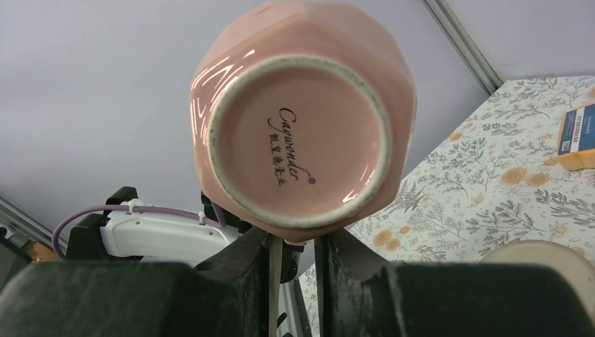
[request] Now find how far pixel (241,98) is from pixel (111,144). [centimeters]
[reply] approx. 74.3 cm
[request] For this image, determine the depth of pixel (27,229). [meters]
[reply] approx. 0.683 m
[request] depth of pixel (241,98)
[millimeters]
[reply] approx. 76 mm
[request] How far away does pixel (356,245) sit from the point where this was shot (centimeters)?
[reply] approx. 9.1 cm
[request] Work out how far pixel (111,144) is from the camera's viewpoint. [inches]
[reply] approx. 27.1 in
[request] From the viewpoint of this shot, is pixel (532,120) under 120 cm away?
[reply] yes
